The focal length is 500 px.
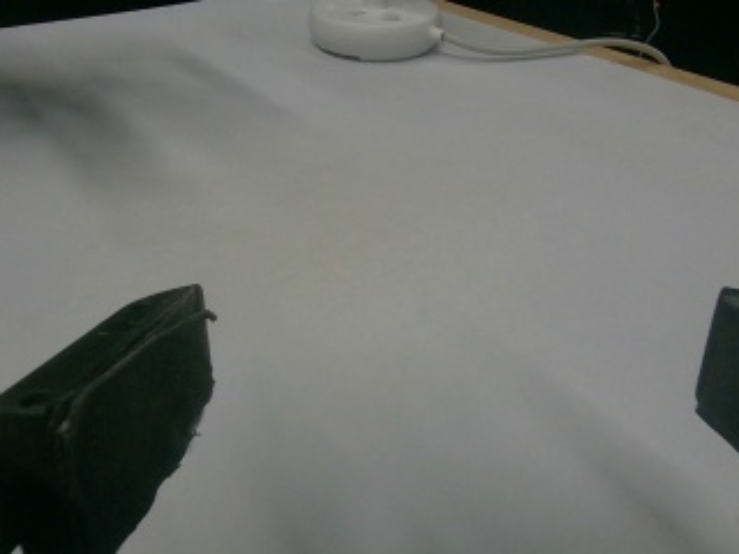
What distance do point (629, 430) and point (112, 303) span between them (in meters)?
0.203

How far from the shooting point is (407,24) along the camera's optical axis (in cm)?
40.4

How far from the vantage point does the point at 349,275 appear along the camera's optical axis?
0.728 feet

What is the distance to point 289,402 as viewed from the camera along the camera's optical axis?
174 millimetres

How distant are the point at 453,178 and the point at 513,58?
0.211 meters

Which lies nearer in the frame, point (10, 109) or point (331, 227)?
point (331, 227)

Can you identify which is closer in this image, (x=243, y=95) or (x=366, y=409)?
(x=366, y=409)

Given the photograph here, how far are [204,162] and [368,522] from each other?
0.743 feet

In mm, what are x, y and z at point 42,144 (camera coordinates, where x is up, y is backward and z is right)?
(81, -315, -198)

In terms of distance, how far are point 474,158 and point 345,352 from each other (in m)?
0.165

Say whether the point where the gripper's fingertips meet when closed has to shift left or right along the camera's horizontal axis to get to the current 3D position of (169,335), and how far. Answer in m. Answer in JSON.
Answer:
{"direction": "left", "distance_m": 0.043}

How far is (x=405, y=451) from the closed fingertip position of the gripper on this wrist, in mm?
67

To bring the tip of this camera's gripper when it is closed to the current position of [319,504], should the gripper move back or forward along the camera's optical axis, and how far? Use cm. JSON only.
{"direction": "forward", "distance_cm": 3.6}

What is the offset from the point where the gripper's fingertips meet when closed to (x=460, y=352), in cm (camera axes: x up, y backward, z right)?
(-2.0, -7.7, 1.9)

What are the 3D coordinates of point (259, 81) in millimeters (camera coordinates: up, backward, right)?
(149, -388, -83)

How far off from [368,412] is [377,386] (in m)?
0.011

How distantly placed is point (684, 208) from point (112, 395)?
0.928ft

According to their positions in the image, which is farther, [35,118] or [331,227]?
[35,118]

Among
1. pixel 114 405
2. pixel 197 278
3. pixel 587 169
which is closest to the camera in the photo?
pixel 114 405

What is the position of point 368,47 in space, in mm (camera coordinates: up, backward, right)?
(187, -407, 0)

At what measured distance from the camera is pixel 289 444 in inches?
6.37

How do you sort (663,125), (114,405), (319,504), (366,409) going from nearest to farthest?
(114,405), (319,504), (366,409), (663,125)

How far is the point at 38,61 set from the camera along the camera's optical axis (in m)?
0.418

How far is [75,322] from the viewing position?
0.205 metres

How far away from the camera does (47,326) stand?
0.666 feet

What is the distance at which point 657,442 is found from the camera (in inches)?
6.21

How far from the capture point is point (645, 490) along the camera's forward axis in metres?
0.146
